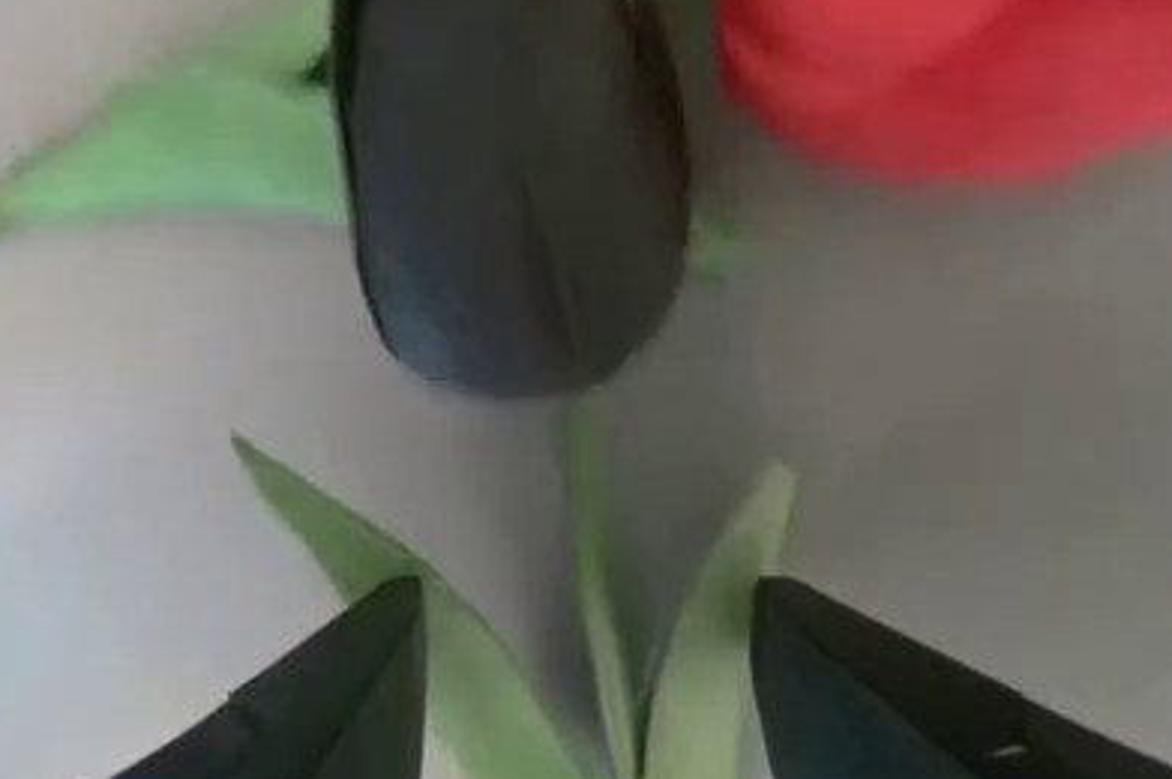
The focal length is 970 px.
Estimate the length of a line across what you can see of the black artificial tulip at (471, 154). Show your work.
Actual span ≈ 3.0 cm
Endpoints: (346, 154), (684, 154)
Apparent span = 684 - 346 = 338 px
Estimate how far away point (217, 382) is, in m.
0.139
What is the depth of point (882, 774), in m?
0.076
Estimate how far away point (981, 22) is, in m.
0.073
